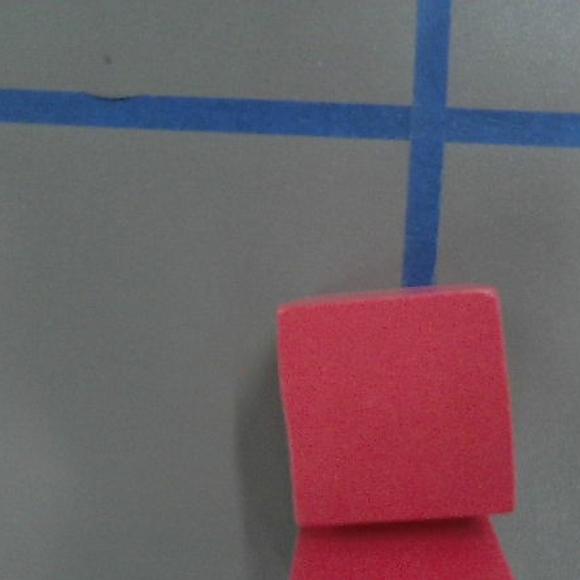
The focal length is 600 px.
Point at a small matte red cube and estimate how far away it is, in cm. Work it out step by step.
Pixel: (395, 395)
Edges: (386, 293), (405, 519)
Size in pixels = sqrt((405 - 386)^2 + (519 - 293)^2) = 227 px
Physical size ≈ 5.2 cm
Distance = focal length * physical size / size in pixels = 600 * 5.2 / 227 = 13.7 cm
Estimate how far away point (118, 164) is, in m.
0.183
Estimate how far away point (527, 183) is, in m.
0.178
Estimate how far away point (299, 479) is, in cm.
13.6
